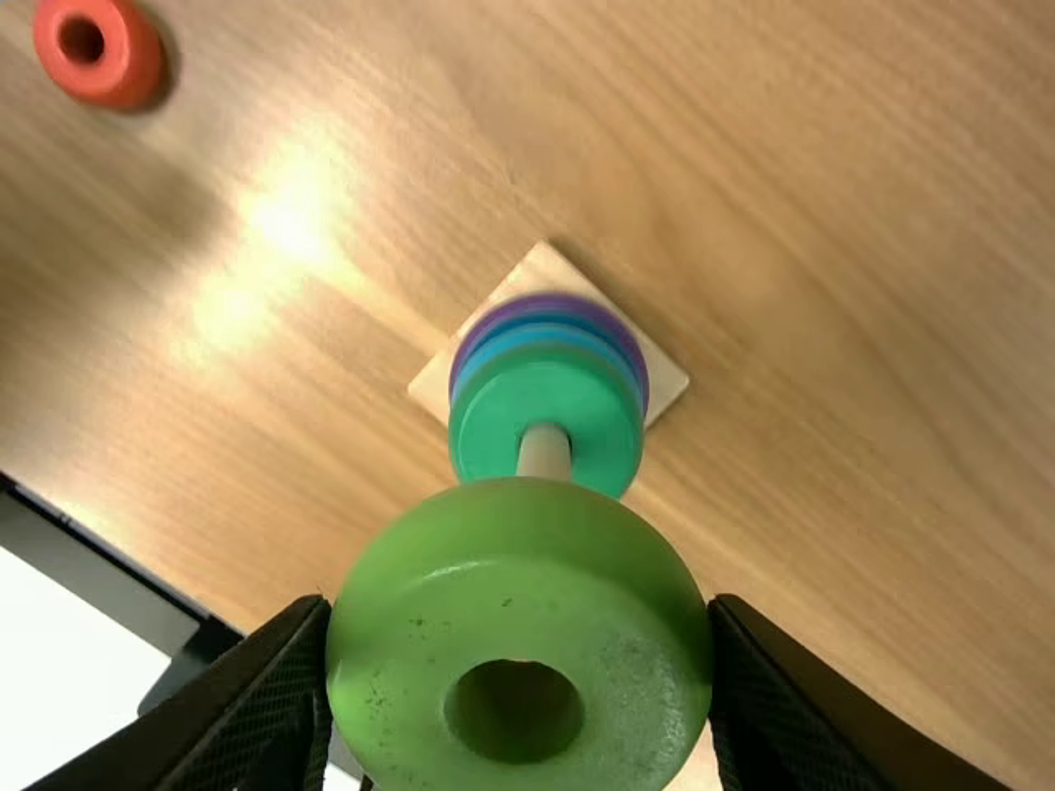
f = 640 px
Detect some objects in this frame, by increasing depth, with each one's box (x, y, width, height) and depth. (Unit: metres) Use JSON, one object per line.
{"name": "blue ring", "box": [470, 310, 178, 94], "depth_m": 0.216}
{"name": "red ring", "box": [33, 0, 130, 109], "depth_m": 0.237}

